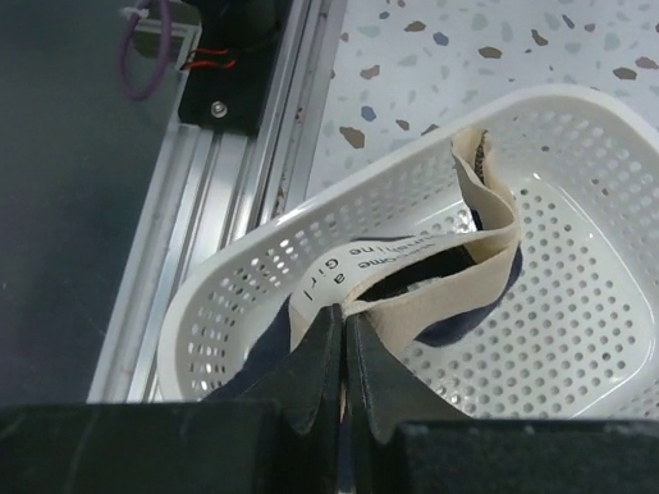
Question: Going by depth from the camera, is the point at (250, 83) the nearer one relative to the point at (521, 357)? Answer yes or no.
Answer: No.

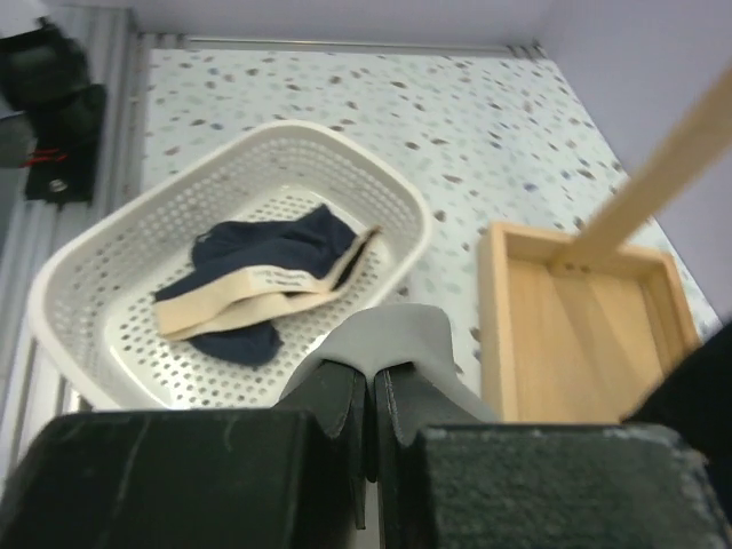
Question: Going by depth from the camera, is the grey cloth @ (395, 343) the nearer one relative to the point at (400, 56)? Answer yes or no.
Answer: Yes.

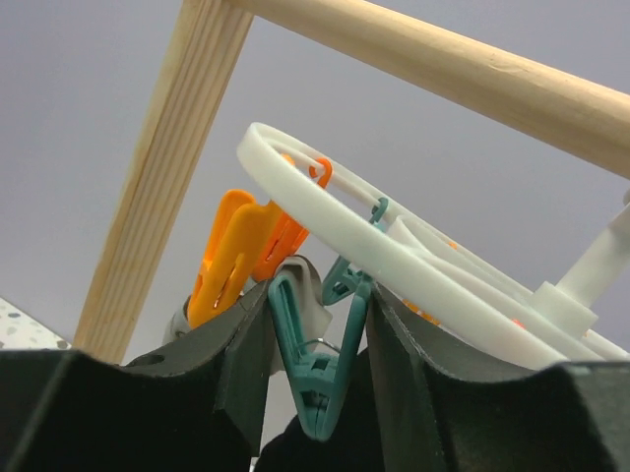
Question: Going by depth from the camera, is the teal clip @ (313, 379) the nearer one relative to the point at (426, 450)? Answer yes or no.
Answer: No.

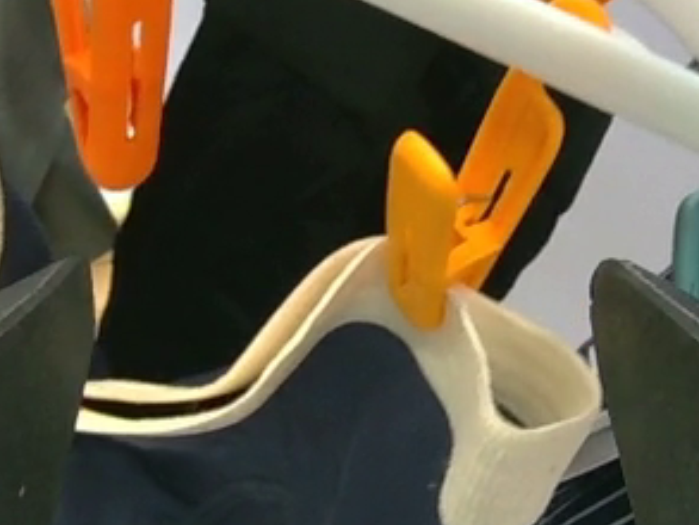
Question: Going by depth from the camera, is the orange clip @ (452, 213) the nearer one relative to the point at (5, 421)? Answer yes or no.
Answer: No.

